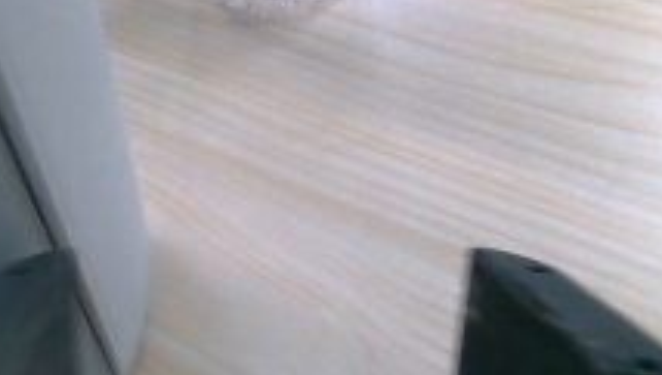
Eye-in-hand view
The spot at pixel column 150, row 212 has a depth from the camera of 7.5 inches.
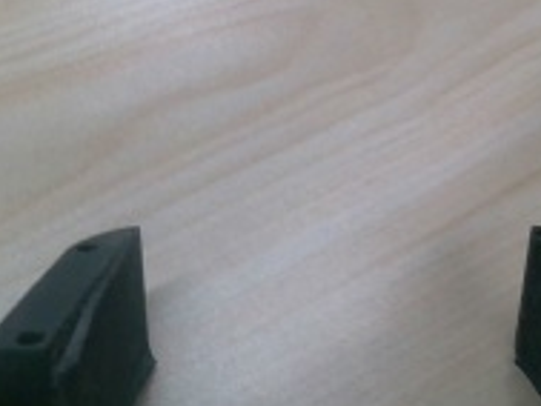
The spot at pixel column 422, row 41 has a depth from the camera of 6.3 inches.
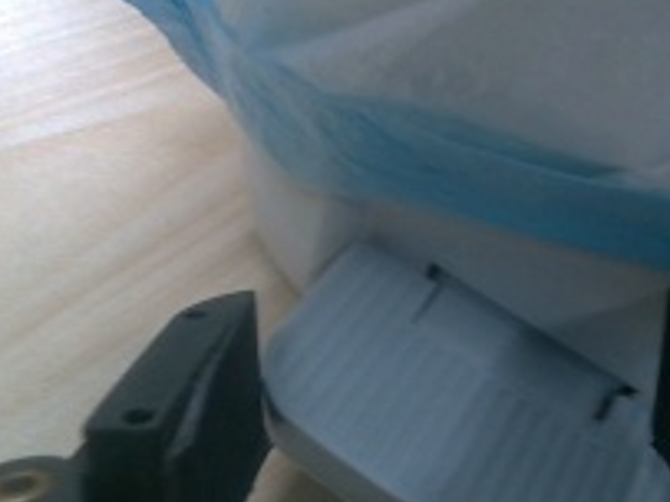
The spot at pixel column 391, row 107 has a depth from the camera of 3.9 inches.
